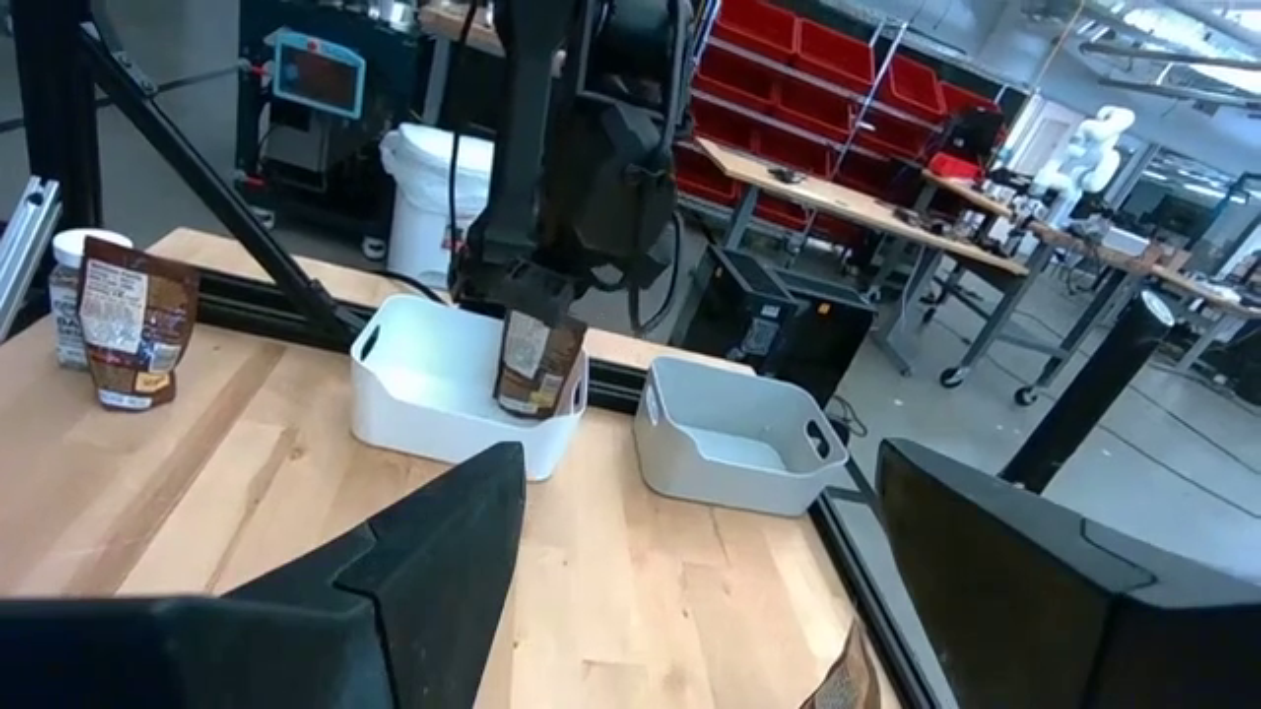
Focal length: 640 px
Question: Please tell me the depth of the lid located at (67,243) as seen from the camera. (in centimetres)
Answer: I'd say 46.0 centimetres.

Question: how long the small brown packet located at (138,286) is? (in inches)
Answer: I'd guess 4.8 inches.

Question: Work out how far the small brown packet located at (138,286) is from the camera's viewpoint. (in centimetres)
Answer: Looks like 45.9 centimetres.

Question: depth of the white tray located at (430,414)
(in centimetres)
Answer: The camera is 49.6 centimetres from the white tray located at (430,414).

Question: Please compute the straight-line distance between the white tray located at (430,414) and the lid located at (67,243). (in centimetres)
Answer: About 28.7 centimetres.

